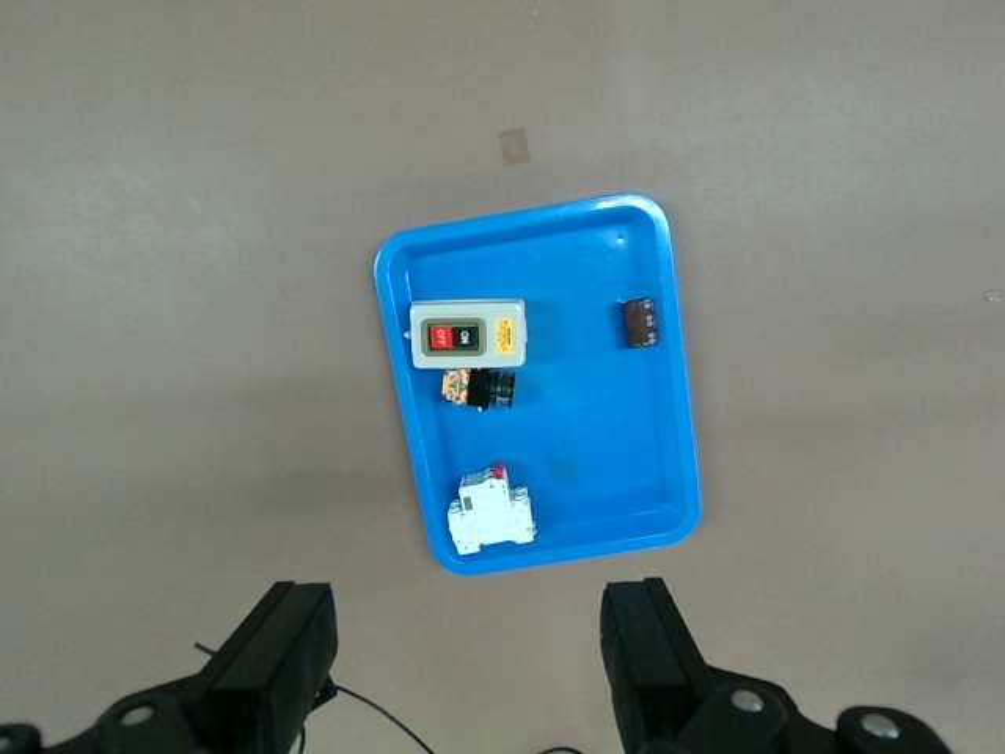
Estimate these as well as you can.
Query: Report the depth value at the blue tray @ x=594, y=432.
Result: approximately 23.5 in
